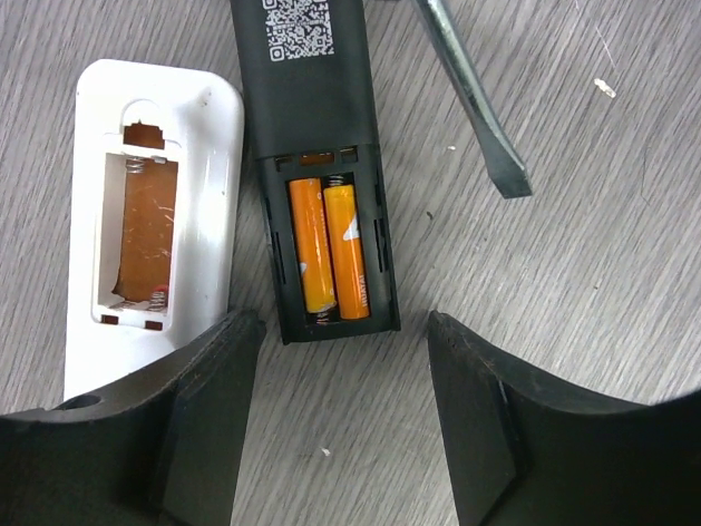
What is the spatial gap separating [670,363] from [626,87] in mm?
98

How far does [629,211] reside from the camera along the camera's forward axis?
5.85 inches

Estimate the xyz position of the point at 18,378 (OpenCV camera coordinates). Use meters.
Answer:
(-0.118, 0.041, 0.154)

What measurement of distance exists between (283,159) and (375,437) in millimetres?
102

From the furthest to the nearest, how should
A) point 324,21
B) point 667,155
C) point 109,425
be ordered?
point 667,155 → point 324,21 → point 109,425

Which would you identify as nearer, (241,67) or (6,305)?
(241,67)

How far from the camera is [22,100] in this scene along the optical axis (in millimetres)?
143

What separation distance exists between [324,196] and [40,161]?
0.097 metres

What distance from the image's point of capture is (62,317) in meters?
0.152

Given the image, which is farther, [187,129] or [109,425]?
[187,129]

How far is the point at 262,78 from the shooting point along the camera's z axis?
0.424ft

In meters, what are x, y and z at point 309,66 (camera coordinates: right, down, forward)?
(-0.012, -0.058, 0.128)

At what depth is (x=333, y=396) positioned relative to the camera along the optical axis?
6.15 inches

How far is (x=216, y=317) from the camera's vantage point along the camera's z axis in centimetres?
14.6

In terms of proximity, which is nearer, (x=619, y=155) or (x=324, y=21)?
(x=324, y=21)

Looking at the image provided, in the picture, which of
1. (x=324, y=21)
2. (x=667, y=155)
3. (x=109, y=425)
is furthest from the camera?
(x=667, y=155)

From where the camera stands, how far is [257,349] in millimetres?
151

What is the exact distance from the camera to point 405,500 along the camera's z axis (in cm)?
16.1

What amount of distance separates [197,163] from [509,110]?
0.332ft

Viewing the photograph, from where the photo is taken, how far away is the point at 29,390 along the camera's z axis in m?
0.155

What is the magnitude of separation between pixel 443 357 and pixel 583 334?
0.202ft

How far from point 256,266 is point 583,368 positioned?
0.399ft

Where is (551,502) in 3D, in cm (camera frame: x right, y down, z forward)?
(3.1, 3.7, 6.6)
